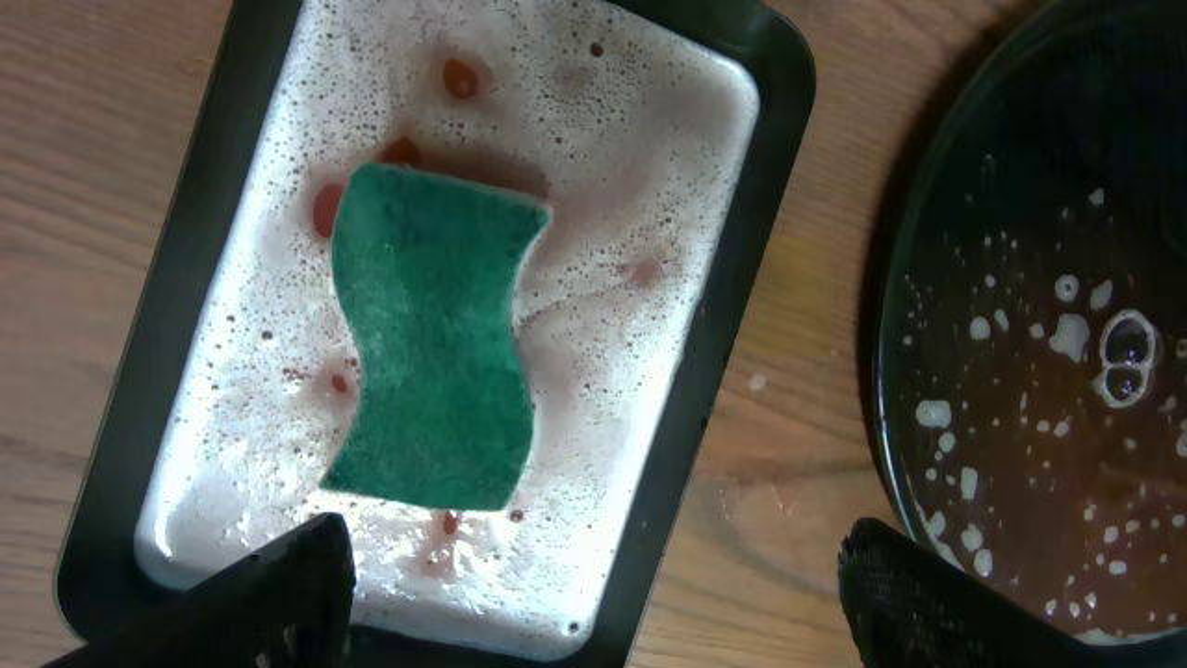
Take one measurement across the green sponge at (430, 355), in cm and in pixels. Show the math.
Physical size ≈ 11.7 cm
Opposite edges: (420, 505), (444, 177)
Apparent size = √((444 - 420)² + (505 - 177)²) = 329 px
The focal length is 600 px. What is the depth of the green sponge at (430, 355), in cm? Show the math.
Depth = focal length × physical size / apparent size = 600 × 11.7 / 329 = 21.3 cm
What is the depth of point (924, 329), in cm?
27.7
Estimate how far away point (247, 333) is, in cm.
21.8
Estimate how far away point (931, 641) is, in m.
0.072
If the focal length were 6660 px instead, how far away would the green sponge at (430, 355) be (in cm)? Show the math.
Depth = focal length × physical size / apparent size = 6660 × 11.7 / 329 = 236.8 cm
